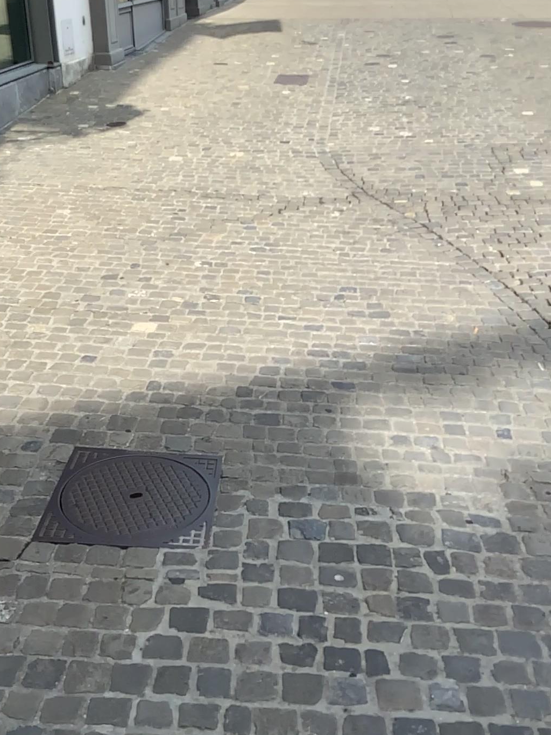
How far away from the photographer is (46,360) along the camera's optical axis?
11.4 ft

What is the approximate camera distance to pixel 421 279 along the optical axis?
4.51 meters

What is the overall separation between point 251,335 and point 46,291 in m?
1.10

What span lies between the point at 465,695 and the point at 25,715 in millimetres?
998

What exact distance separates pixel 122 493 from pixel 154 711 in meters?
0.89

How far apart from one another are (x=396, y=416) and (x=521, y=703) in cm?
137

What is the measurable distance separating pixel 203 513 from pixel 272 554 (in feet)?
0.93

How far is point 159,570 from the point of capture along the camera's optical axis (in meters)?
2.35

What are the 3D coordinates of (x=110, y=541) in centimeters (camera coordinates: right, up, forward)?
(-48, -50, 245)

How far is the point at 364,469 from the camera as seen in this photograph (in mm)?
2861

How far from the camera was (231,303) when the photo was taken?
4.12 meters

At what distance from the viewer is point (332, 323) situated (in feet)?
13.0

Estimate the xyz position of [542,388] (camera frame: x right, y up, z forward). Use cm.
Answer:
(107, -8, 345)

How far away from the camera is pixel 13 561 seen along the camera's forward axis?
2.35m

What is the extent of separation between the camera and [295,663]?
2051 millimetres

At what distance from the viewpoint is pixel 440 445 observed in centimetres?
302

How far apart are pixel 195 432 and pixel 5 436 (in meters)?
0.66

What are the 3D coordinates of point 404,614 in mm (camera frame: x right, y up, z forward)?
(337, -643, 2227)
